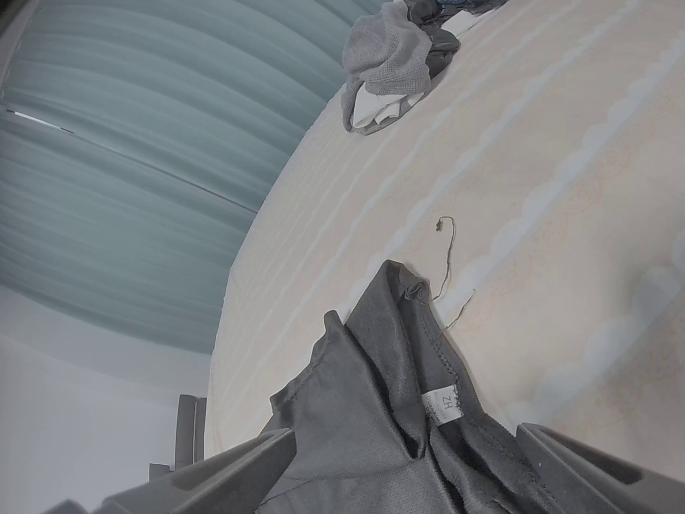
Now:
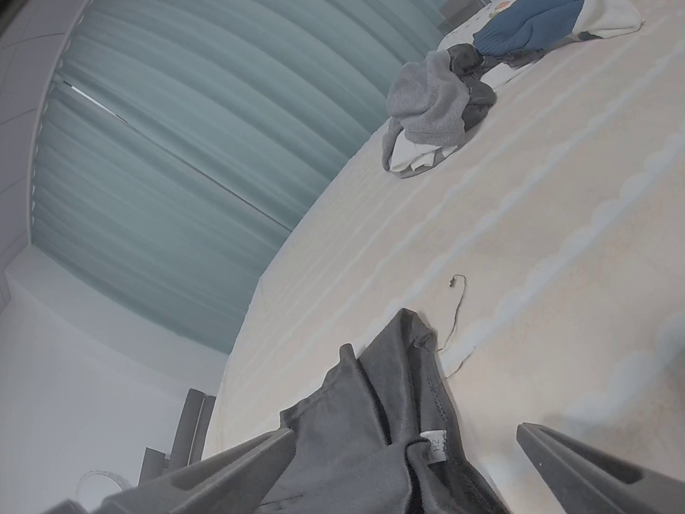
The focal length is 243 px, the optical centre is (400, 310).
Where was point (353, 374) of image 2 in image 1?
[342, 341]
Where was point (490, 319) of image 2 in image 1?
[487, 257]
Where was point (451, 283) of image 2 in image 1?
[437, 227]
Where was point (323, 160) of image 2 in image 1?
[287, 139]
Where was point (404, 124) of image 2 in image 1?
[363, 77]
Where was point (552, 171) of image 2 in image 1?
[532, 102]
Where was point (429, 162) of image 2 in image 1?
[394, 113]
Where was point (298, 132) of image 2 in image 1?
[251, 109]
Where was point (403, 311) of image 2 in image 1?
[388, 264]
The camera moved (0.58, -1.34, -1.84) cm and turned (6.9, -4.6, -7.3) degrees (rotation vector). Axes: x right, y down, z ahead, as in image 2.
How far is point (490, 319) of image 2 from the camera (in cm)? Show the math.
Same point in image 1: (487, 257)
Lens distortion: small
Without the rotation = (487, 257) rotated by (-6.9, 4.6, 7.3) degrees = (512, 299)
Parallax in x = 512 - 490 = 22 px
Pixels from centre = 512 - 400 = 112 px
Depth = (focal length * move right - pixels from centre * move ahead) / parallax = (243 * 0.58 - 112 * (-1.84)) / 22 = (140.94 - (-206.08)) / 22 = 347.02 / 22 = 15.8 cm
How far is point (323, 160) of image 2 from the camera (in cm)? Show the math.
Same point in image 1: (287, 139)
Lens distortion: too large to triangulate
Depth ≈ 121.4 cm
